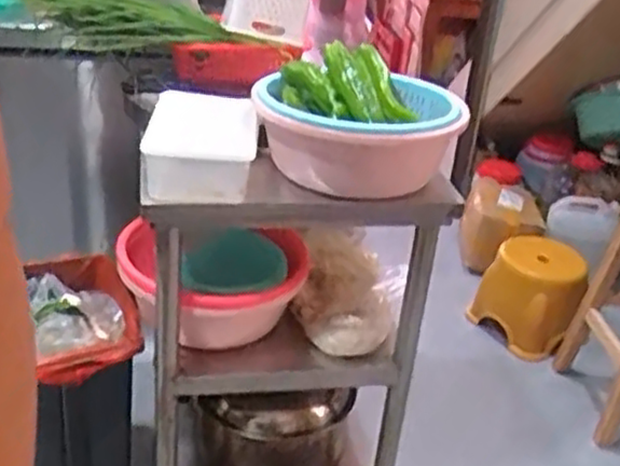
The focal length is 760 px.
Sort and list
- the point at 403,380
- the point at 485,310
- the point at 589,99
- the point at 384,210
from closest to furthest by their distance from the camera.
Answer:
the point at 384,210
the point at 403,380
the point at 485,310
the point at 589,99

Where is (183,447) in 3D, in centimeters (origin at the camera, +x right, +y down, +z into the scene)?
(-23.0, 39.1, 140.1)

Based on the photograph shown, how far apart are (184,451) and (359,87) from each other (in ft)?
2.422

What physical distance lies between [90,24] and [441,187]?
0.636 meters

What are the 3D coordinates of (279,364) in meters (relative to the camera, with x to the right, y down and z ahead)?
(-0.052, 0.224, 1.307)

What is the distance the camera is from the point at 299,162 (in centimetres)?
110.4

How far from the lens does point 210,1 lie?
177.1cm

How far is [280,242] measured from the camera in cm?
137.4

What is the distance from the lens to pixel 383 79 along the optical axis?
120.9 cm

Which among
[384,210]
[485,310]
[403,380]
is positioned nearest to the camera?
[384,210]

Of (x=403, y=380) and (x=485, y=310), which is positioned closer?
(x=403, y=380)

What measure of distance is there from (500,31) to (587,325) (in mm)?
1219

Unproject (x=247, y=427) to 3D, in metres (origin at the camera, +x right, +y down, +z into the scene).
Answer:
(-0.107, 0.334, 1.316)

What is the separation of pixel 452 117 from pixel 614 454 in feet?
3.256

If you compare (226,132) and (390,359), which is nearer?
(226,132)

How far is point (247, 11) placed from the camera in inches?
52.85

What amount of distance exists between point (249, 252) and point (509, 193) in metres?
1.286

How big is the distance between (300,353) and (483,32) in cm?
191.4

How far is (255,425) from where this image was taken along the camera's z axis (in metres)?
1.321

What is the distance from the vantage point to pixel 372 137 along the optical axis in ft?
3.385

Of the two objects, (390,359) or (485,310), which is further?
(485,310)

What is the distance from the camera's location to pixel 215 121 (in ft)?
3.667

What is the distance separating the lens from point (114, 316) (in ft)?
4.334
